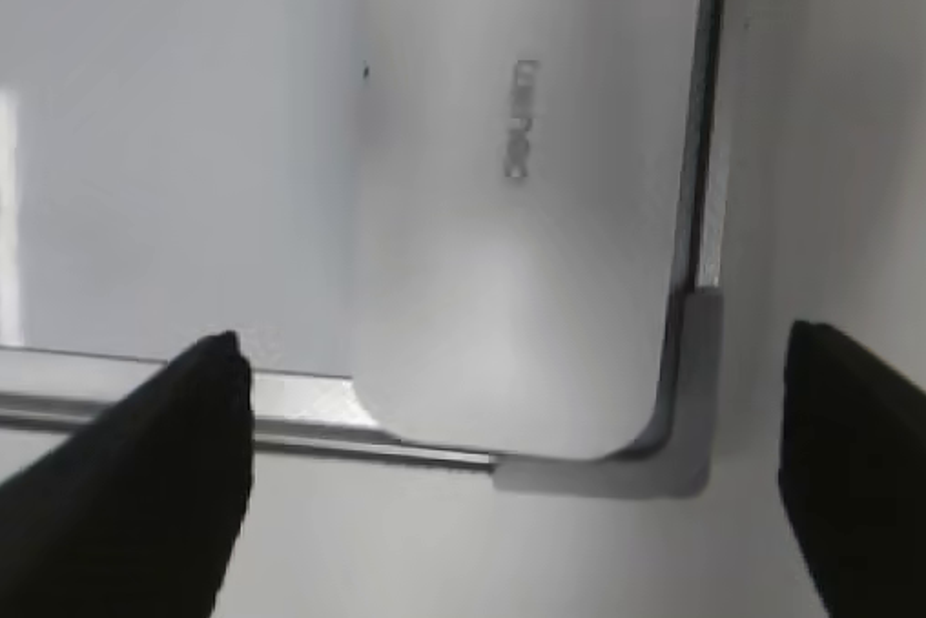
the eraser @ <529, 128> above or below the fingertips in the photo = above
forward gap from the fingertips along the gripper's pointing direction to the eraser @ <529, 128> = 7 cm
